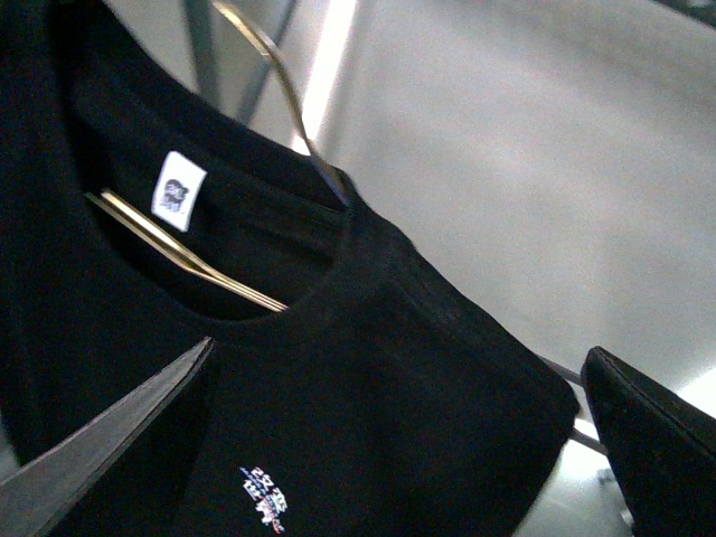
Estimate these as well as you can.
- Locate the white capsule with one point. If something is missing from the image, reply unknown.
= unknown
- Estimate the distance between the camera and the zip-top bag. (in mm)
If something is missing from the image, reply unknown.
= unknown
